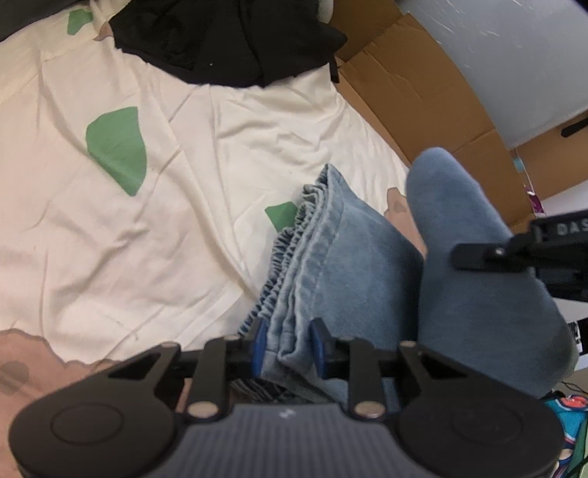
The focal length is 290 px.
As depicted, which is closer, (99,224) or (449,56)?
(99,224)

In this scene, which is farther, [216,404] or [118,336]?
[118,336]

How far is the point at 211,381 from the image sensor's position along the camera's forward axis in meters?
0.068

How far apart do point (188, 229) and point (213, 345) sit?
11.8 cm

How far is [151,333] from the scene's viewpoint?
6.16 inches

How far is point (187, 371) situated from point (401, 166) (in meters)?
0.485

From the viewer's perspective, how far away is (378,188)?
1.306 ft

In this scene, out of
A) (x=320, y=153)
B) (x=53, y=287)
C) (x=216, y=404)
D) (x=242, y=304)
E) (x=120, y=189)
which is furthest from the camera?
(x=320, y=153)

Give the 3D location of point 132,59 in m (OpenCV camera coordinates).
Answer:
(-0.144, -0.169, 0.192)

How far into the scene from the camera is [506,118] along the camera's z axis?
448 millimetres

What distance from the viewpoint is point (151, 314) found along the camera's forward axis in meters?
0.160

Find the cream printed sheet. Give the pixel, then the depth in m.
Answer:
(98, 226), 0.147 m

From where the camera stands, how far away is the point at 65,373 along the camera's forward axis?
0.369 feet

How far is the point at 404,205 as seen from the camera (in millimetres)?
433

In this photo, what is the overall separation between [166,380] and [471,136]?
629mm

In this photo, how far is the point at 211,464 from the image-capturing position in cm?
3.9

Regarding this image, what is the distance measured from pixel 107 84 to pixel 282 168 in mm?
185

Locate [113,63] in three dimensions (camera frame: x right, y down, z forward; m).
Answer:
(-0.157, -0.161, 0.180)
